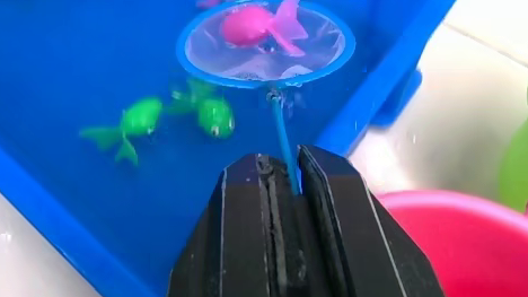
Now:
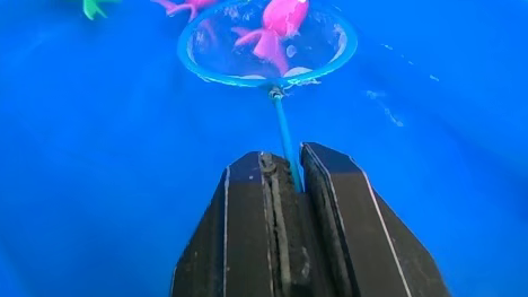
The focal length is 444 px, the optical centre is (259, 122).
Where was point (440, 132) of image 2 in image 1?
hidden
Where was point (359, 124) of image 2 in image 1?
hidden
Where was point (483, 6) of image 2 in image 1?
out of view
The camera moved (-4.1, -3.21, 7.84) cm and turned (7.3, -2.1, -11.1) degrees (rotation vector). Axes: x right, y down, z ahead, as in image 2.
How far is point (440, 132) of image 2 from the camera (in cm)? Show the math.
Match in image 1: hidden, so can't triangulate
Estimated depth ≈ 18.8 cm
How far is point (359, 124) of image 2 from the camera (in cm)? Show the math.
Match in image 1: hidden, so can't triangulate
Estimated depth ≈ 19.2 cm
